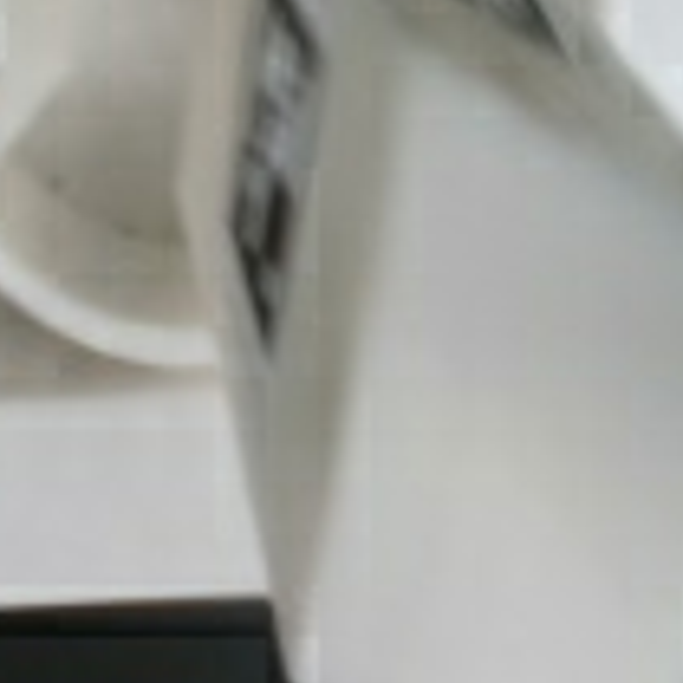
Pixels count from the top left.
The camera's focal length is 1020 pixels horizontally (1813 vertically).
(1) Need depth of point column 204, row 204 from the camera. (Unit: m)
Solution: 0.140 meters.
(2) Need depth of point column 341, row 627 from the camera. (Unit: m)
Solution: 0.089 meters.
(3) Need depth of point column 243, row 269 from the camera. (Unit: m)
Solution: 0.118 meters.
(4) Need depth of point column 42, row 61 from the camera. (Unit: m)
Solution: 0.143 meters.
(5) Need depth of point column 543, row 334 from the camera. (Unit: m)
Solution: 0.084 meters.
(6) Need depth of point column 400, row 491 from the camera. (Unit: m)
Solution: 0.087 meters.
